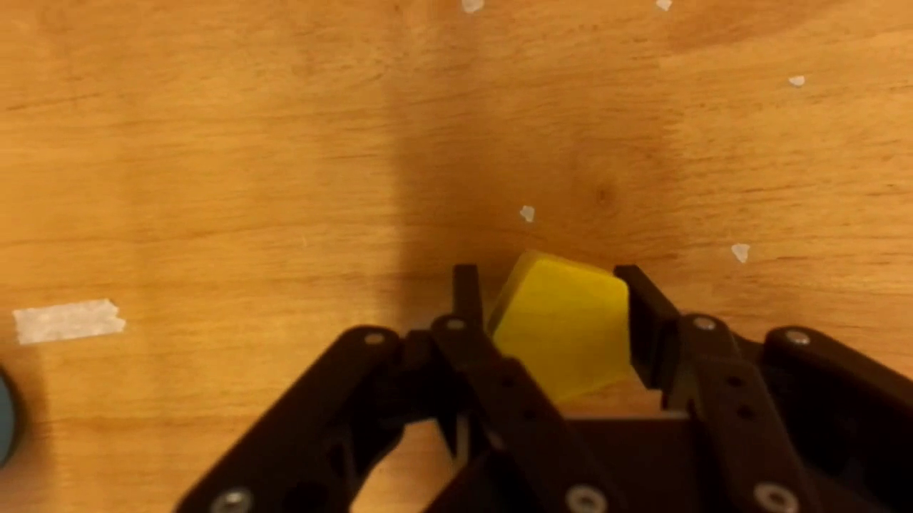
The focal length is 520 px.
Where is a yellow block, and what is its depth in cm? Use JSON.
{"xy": [559, 318], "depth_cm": 14.6}
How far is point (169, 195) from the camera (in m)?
0.20
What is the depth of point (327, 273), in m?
0.19
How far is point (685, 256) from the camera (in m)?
0.18
